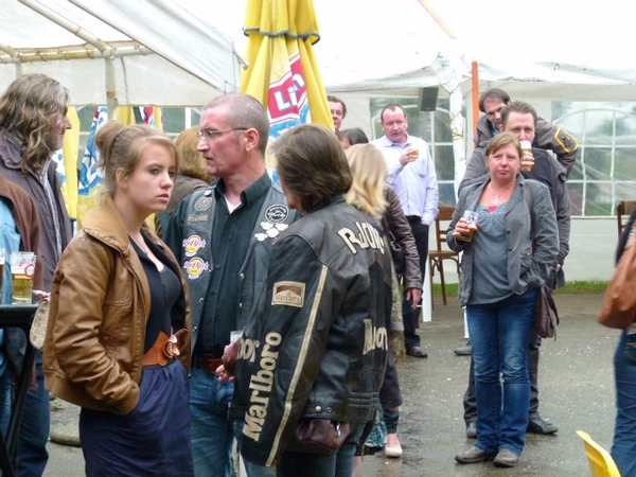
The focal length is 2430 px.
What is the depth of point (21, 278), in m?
6.980
